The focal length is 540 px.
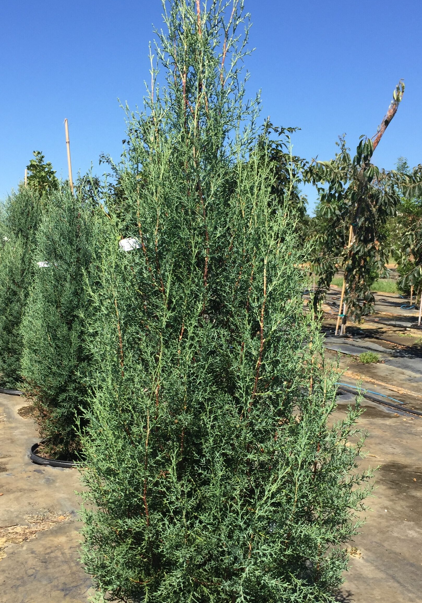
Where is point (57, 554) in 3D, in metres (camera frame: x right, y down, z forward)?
(-1.47, 2.42, 5.00)

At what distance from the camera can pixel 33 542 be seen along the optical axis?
522cm

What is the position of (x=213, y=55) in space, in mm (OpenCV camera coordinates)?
(16, -1575, 3581)

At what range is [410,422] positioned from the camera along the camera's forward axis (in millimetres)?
9409

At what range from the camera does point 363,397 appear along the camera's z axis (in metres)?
11.0

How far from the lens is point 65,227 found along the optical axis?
24.8ft

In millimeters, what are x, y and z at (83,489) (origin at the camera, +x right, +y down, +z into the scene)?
(-1554, 2293, 6420)

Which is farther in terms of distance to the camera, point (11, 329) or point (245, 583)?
point (11, 329)

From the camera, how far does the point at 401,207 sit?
2499 centimetres

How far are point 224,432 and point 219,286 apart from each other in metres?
0.88

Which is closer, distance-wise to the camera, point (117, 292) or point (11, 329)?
point (117, 292)

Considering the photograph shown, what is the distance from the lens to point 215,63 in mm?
3574

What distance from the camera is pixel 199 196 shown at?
10.8ft

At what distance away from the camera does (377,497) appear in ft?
20.9

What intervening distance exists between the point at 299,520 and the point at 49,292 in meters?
5.28

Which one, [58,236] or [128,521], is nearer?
[128,521]

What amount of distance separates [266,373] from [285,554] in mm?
1047

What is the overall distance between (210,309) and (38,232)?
19.9 feet

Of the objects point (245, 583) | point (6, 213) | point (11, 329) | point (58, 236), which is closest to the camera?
point (245, 583)

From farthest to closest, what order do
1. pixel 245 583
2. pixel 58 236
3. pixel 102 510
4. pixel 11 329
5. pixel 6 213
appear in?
pixel 6 213 > pixel 11 329 > pixel 58 236 > pixel 102 510 > pixel 245 583

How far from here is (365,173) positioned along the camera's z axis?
53.2 feet

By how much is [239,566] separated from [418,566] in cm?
285

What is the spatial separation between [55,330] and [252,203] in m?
4.77
